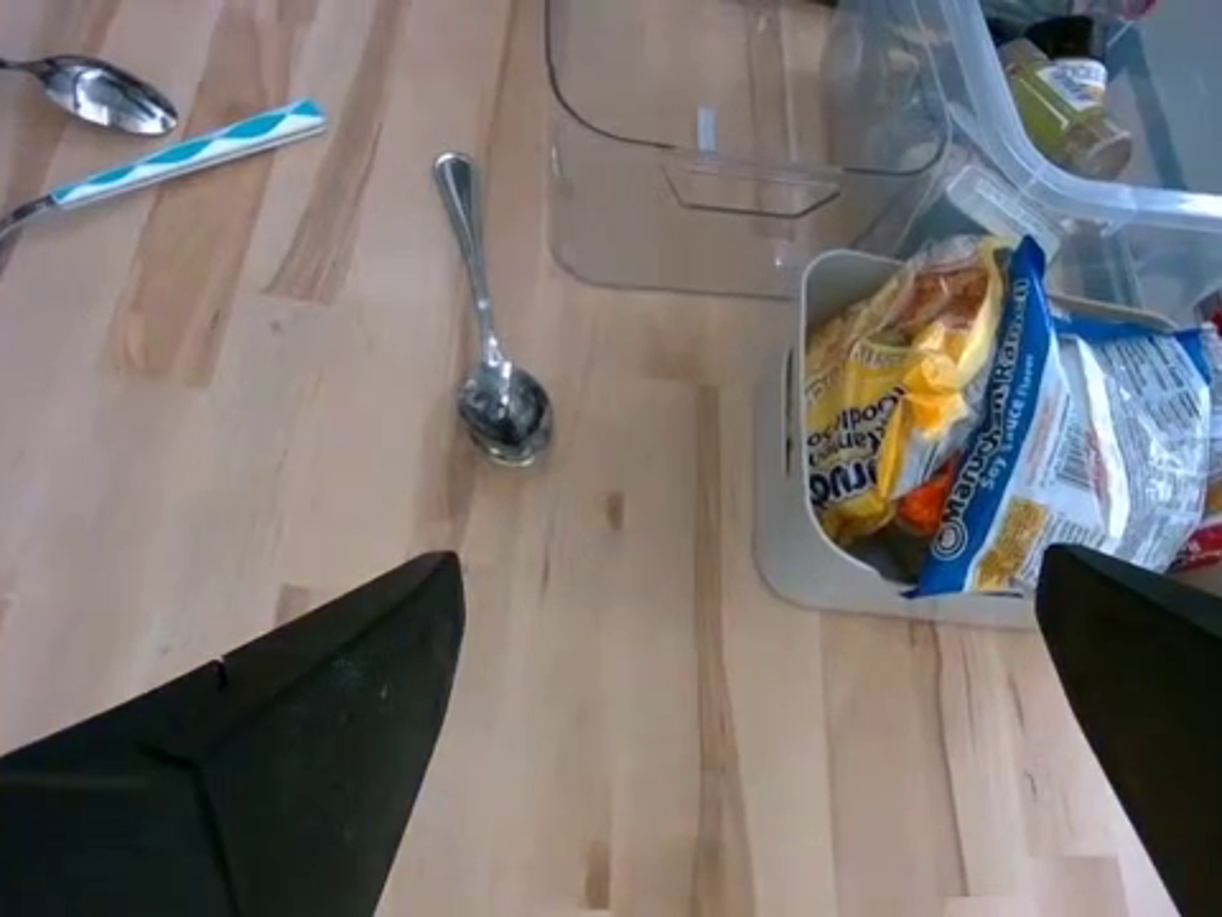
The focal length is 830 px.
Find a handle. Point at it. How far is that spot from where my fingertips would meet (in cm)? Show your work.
Where the fingertips would meet: at (773, 595), depth ≈ 10.9 cm
Handle: at (294, 123), depth ≈ 39.4 cm
Forward = object depth − fingertip depth = 39.4 − 10.9 = 28.5 cm
Right of the fingertips ≈ -20.1 cm
Down from the fingertips ≈ -17.7 cm
Straight-line distance = √(forward² + right² + down²) = √(28.5² + (-20.1)² + (-17.7)²) = 39.1 cm
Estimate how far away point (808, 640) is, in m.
0.359
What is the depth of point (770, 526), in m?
0.350
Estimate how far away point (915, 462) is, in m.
0.297
